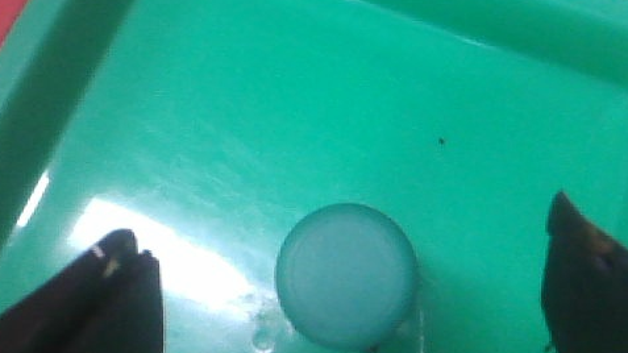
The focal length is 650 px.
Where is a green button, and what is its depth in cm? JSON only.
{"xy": [345, 277], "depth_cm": 16.9}
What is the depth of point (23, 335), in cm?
7.9
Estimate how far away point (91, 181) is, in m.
0.259
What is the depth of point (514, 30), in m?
0.268
